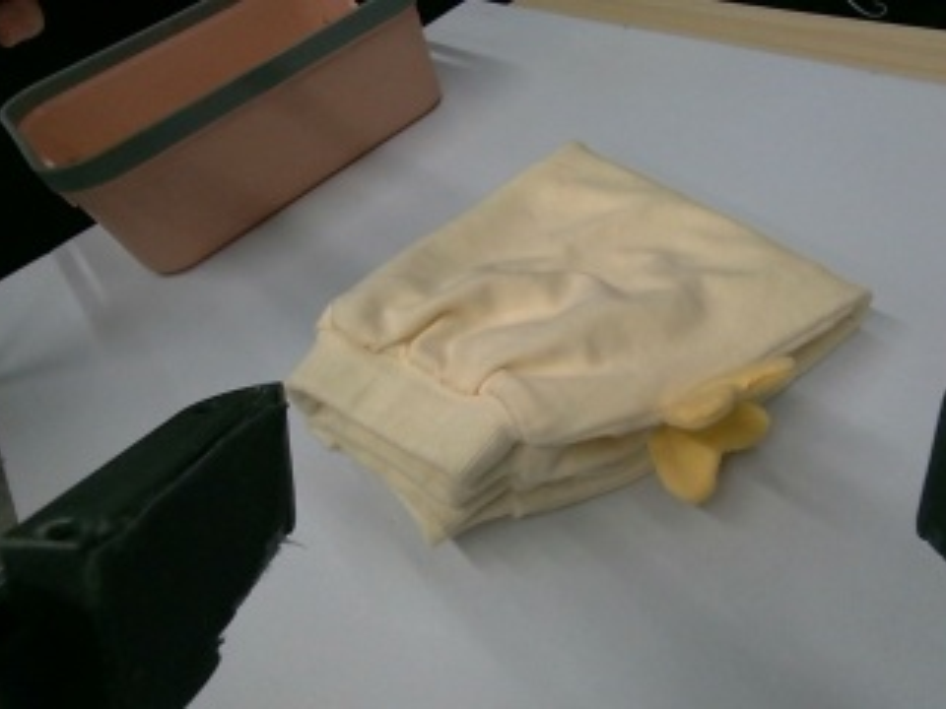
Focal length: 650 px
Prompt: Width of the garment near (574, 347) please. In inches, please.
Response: 7.3 inches.

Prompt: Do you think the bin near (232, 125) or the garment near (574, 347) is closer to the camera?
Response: The garment.

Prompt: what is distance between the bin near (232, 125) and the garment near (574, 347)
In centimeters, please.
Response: 29.8 centimeters.

